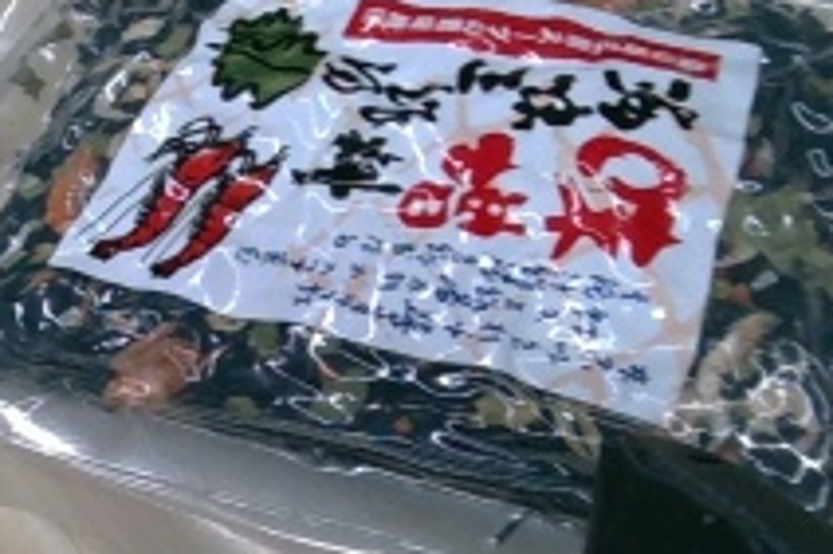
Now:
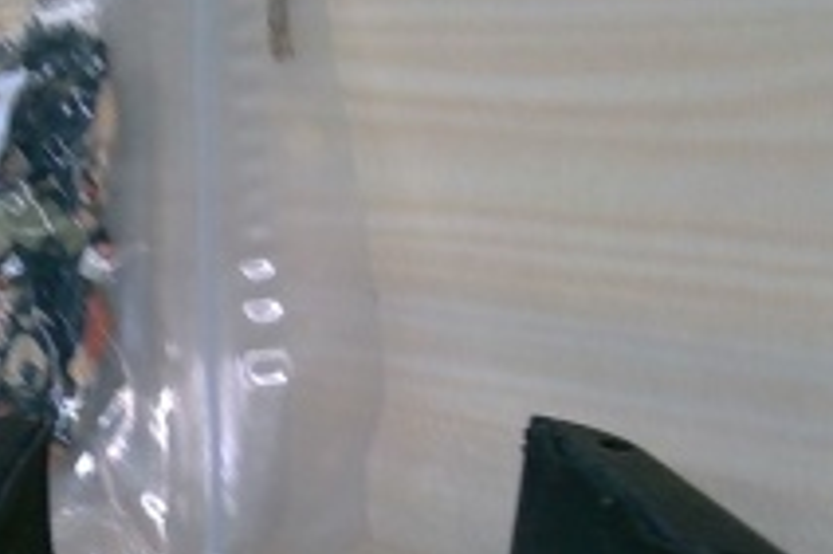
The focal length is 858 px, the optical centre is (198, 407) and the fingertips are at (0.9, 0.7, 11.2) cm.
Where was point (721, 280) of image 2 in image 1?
out of view
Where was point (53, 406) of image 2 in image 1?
[815, 480]
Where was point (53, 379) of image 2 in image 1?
[821, 448]
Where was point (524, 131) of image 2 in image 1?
out of view
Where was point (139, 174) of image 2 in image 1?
out of view
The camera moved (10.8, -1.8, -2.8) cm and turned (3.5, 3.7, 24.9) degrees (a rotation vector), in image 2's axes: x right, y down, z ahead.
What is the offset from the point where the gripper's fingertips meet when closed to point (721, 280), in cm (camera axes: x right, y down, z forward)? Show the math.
Match in image 1: out of view, so can't triangulate
Estimated depth ≈ 13.9 cm
Right of the camera = (x - centre x) · depth / focal length = (721 - 198) · 13.9 / 858 = 8.5 cm
Down from the camera = (y - centre y) · depth / focal length = (280 - 407) · 13.9 / 858 = -2.1 cm
From the fingertips = (right, down, depth) - fingertips = (8.5, -2.1, 13.9) - (0.9, 0.7, 11.2) = (7.6, -2.8, 2.7) cm
Between the fingers? no
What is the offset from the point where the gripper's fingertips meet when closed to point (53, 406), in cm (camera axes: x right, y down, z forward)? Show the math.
Match in image 1: (815, 480)
Lens distortion: small
With the camera's turn undone = (815, 480) rotated by (-3.5, -3.7, -24.9) degrees = (721, 283)
Parallax in x = 721 - 53 = 668 px
Pixels from centre = 721 - 198 = 523 px
Depth = (focal length · move right - pixels from centre · move ahead) / parallax = (858 · 10.8 - 523 · (-2.8)) / 668 = (9266.4 - (-1464.4)) / 668 = 10730.8 / 668 = 16.1 cm
Right of the camera = (x - centre x) · depth / focal length = (53 - 198) · 16.1 / 858 = -2.7 cm
Down from the camera = (y - centre y) · depth / focal length = (406 - 407) · 16.1 / 858 = 0.0 cm
From the fingertips = (right, down, depth) - fingertips = (-2.7, 0.0, 16.1) - (0.9, 0.7, 11.2) = (-3.6, -0.7, 4.9) cm
Between the fingers? no
